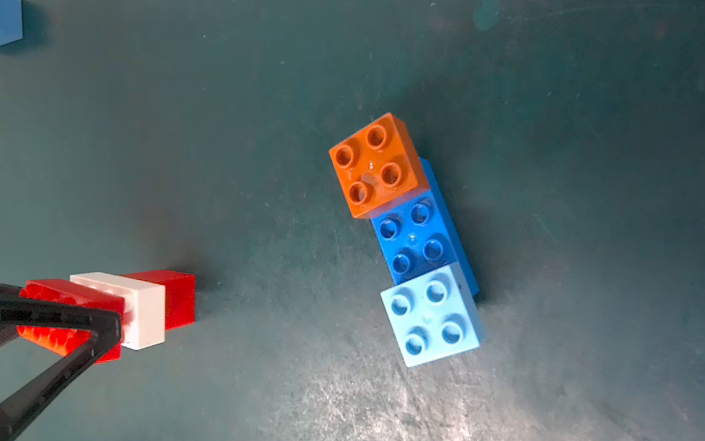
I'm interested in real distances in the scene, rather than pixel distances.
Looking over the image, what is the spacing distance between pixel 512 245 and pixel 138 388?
11.03 inches

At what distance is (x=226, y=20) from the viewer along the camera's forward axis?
0.27 metres

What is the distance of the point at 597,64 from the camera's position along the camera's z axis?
19.0 centimetres

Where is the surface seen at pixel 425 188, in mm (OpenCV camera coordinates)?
(30, -12, 188)

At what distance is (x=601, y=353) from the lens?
184 mm

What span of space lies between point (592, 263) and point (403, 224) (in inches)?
3.15

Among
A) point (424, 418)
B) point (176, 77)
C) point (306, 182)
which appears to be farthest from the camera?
point (176, 77)

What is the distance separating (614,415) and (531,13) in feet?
0.54

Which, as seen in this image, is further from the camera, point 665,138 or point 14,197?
point 14,197

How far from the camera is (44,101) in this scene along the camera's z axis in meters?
0.35

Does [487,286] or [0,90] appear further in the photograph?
[0,90]

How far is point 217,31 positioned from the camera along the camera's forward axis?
0.27 m

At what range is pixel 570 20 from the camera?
19.5 cm

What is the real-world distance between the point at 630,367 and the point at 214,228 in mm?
230

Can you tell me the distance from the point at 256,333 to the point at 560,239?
17.3cm

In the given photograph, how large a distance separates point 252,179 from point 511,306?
0.524ft

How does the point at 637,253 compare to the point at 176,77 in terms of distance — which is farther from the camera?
the point at 176,77

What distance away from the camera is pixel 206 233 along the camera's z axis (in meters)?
0.27

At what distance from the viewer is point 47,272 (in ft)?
1.13

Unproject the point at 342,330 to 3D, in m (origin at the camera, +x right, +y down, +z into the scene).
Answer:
(-0.006, 0.059, 0.231)

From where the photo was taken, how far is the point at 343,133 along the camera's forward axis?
23.4 centimetres

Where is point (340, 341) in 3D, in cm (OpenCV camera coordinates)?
(-0.7, 6.5, 23.1)

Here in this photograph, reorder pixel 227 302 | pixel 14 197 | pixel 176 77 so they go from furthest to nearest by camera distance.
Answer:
pixel 14 197 > pixel 176 77 > pixel 227 302
